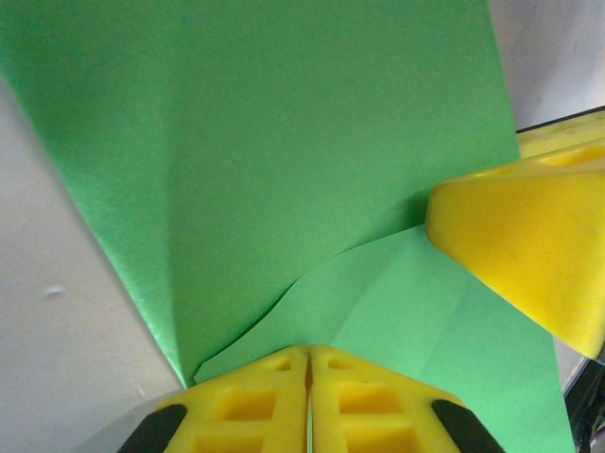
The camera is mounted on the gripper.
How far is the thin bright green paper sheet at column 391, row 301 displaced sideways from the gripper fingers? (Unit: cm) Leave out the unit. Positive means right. 2.3
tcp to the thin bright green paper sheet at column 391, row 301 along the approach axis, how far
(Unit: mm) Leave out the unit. 15
